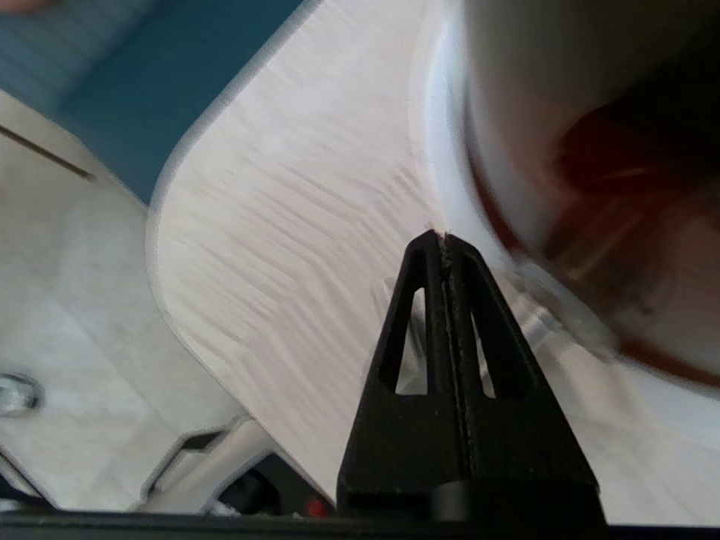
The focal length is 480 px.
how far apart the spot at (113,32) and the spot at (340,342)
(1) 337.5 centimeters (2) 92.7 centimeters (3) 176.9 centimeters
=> (2)
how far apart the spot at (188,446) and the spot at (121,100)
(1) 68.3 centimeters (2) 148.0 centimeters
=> (1)
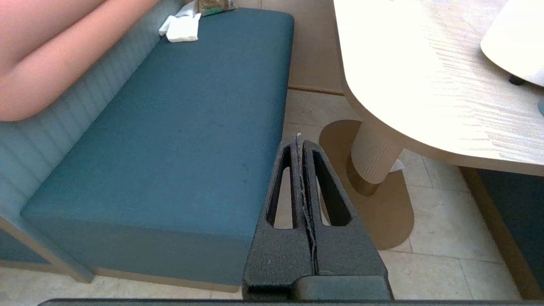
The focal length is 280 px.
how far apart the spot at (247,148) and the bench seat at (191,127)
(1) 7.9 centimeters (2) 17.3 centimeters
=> (2)
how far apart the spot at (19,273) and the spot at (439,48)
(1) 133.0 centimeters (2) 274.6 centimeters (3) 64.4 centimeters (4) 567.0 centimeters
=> (1)
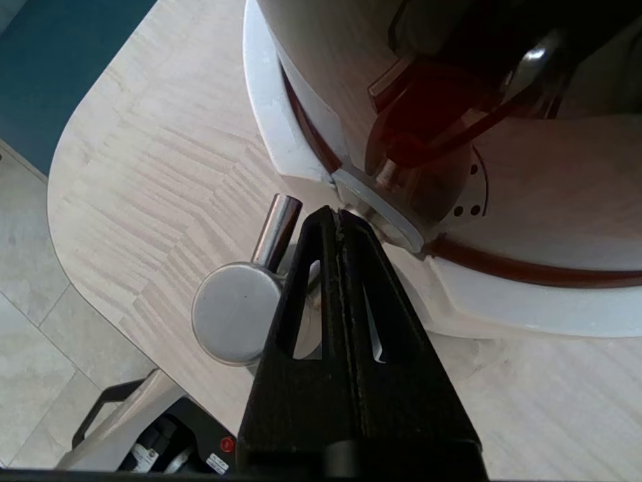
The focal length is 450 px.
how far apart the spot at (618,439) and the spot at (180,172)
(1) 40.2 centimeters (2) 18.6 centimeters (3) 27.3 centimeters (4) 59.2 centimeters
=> (1)
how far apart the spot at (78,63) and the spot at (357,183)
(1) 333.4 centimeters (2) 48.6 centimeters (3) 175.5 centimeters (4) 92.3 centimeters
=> (4)
